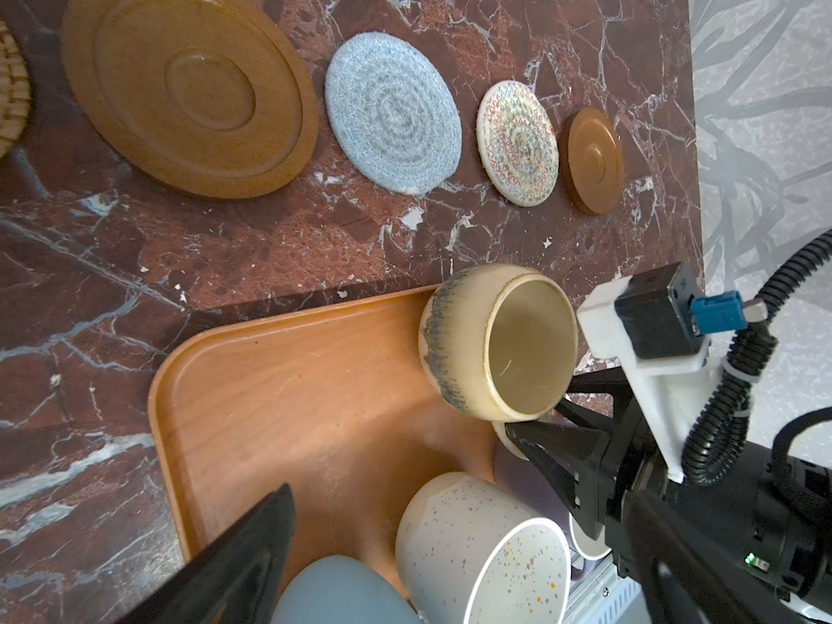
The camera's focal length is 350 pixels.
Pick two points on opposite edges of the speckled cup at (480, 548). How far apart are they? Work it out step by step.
Actual size ≈ 11.4 cm
Edge pixels: (395, 548), (568, 548)
Size in the image = 568 - 395 = 173 px
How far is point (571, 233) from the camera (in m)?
0.387
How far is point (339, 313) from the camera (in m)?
0.233
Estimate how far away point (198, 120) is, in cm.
18.7
